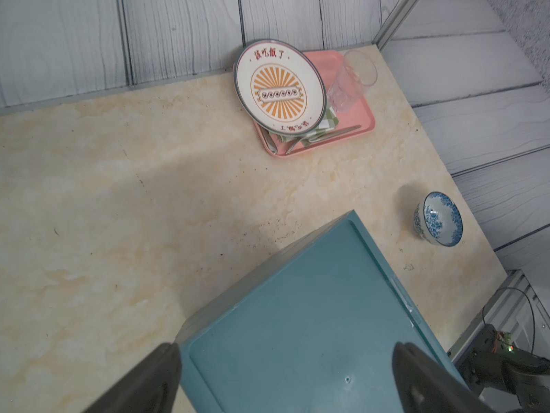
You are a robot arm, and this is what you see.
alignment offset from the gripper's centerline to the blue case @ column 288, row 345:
right: 7 mm and down: 68 mm
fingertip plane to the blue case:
51 mm
